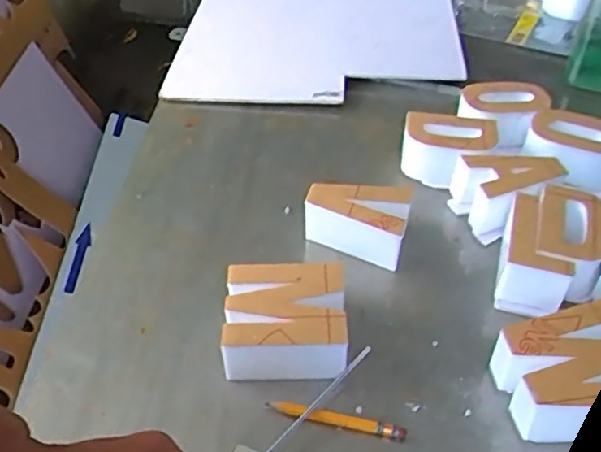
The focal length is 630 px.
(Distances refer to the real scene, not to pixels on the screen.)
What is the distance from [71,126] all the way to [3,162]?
0.983 ft

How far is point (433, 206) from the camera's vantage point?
0.581m

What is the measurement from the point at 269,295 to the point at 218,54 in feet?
3.682

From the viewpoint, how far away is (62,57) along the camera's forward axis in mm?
1873

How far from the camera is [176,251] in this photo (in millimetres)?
527

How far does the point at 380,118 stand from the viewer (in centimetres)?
69.5

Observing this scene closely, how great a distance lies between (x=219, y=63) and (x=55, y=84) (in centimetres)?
52.4

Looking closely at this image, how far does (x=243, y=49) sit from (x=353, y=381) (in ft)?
3.674

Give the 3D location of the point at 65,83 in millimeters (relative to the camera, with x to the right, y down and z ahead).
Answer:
(-663, -402, 1771)

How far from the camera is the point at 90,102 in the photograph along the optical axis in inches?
73.82

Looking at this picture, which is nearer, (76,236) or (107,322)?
(107,322)

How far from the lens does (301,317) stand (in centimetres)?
42.4

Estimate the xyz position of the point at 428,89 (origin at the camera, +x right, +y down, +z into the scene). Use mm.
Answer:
(145, -155, 713)

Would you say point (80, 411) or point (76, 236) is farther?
point (76, 236)

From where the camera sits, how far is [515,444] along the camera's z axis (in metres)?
0.409

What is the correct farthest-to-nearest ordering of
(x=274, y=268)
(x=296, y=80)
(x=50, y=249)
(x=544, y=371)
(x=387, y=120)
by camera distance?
(x=50, y=249) → (x=296, y=80) → (x=387, y=120) → (x=274, y=268) → (x=544, y=371)

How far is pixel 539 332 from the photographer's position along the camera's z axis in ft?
1.363

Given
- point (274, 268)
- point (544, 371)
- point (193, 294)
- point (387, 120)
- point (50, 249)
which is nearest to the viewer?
point (544, 371)

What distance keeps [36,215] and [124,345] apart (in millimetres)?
1151

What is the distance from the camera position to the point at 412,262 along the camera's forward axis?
1.745 ft

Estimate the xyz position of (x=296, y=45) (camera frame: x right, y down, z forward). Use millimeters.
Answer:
(-9, -362, 1258)

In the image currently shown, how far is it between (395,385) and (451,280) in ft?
0.405

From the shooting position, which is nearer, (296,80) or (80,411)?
(80,411)
